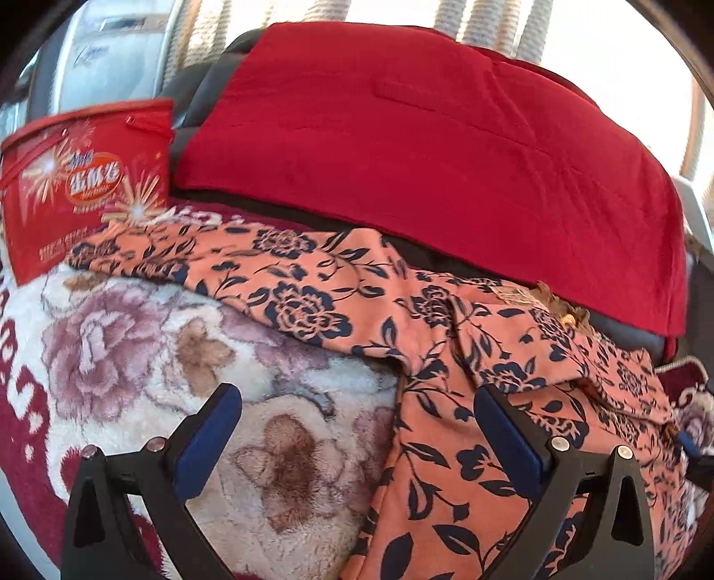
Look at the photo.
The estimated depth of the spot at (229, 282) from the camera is 0.210 meters.
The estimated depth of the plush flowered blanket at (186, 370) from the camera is 0.152 meters.
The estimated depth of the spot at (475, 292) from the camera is 0.326 meters.
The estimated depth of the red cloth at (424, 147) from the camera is 0.394 meters.
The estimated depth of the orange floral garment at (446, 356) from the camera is 0.211 meters.
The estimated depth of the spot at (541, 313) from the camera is 0.273 meters.
